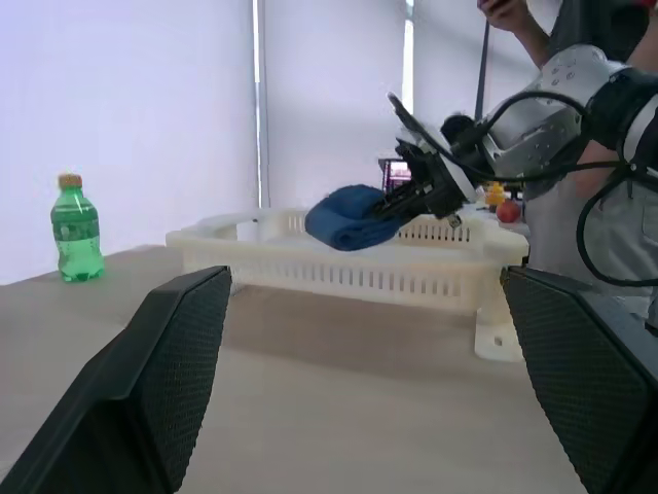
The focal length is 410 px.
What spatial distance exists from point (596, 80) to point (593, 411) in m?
0.336

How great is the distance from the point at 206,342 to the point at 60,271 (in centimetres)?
64.3

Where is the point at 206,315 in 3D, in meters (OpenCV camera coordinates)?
(-0.026, 0.014, 0.085)

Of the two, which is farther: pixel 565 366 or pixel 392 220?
pixel 392 220

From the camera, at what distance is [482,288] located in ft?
1.105

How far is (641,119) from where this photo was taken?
29.1 cm

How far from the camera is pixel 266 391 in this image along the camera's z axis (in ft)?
1.057

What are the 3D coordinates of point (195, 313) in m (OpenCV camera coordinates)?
(-0.026, 0.013, 0.079)

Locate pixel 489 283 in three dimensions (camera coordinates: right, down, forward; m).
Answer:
(0.132, 0.029, 0.335)

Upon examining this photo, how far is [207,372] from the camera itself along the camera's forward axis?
84 millimetres

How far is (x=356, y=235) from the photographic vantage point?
1.322ft

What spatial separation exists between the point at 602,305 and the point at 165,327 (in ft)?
0.251

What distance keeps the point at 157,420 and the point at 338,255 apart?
301 millimetres

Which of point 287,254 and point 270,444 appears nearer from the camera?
point 270,444

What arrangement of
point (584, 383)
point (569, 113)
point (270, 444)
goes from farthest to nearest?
point (569, 113), point (270, 444), point (584, 383)

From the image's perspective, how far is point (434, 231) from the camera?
0.589 metres

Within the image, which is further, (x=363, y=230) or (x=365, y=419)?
(x=363, y=230)

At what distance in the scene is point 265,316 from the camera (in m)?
0.466

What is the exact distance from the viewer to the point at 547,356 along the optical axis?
8.2cm

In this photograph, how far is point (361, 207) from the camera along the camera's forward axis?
0.413 meters

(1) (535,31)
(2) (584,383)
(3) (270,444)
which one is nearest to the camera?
(2) (584,383)

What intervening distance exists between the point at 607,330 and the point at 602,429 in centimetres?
1.6

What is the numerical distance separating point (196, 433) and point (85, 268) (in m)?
0.619
